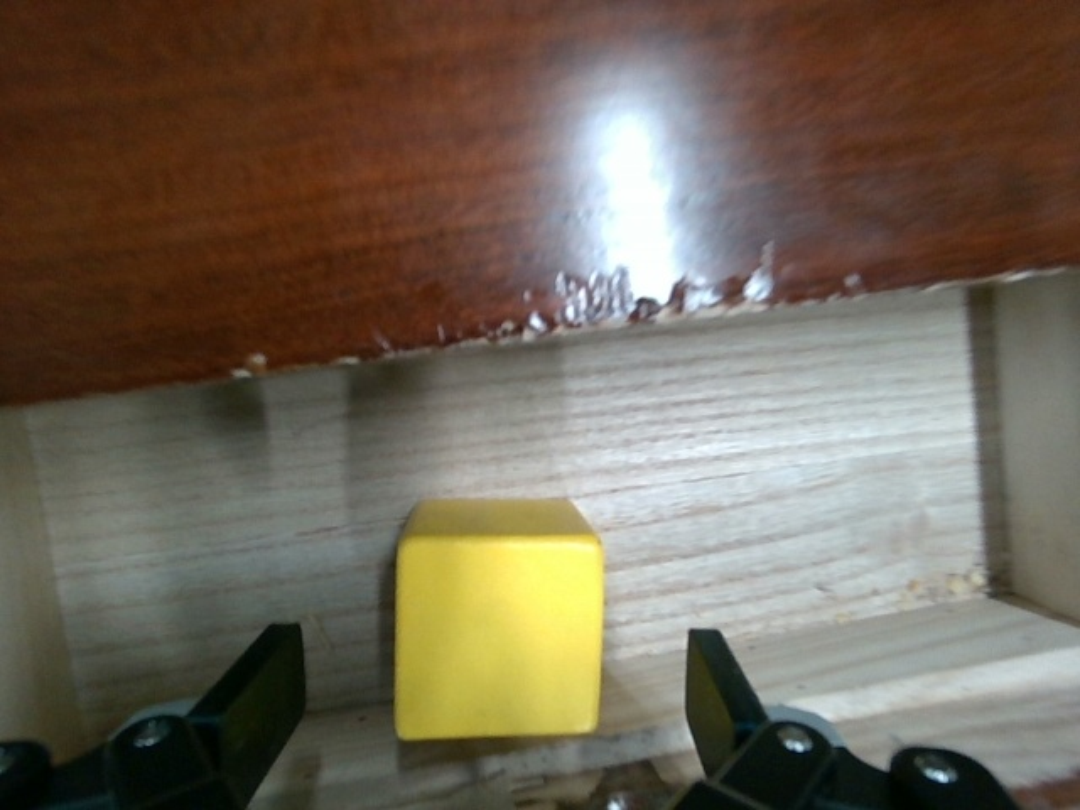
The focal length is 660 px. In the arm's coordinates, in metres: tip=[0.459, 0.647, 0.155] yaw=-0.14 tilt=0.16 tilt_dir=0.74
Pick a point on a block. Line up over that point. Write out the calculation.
Block: pixel (500, 616)
Going straight down, the gripper lands at: (501, 645)
Gap right in the picture ~ 0.000 m
Gap up in the picture ~ 0.010 m
Picture right, in the arm's axes = (cos(yaw), sin(yaw)) = (cos(-0.14), sin(-0.14)) = (0.990, -0.140)
Picture up, in the arm's axes = (-sin(yaw), cos(yaw)) = (0.140, 0.990)
Move = gap right * picture right + gap up * picture up = 0.000 * (0.990, -0.140) + 0.010 * (0.140, 0.990) = (0.001, 0.010) m
New position = tip + move = (0.459, 0.647) + (0.001, 0.010) = (0.460, 0.657) m
Distance to move = sqrt(0.001**2 + 0.010**2) = 0.010 m
Lined up already (within 0.02 m)? 0.010 < 0.02, so yes
